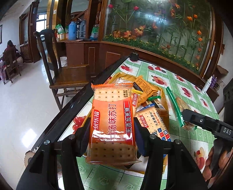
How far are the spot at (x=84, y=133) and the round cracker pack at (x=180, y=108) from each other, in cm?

15

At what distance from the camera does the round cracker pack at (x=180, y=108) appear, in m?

0.12

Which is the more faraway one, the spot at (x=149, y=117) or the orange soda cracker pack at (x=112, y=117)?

spot at (x=149, y=117)

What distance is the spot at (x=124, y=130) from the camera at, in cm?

10

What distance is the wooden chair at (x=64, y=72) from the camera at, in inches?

34

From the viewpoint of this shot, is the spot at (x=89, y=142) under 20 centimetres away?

yes

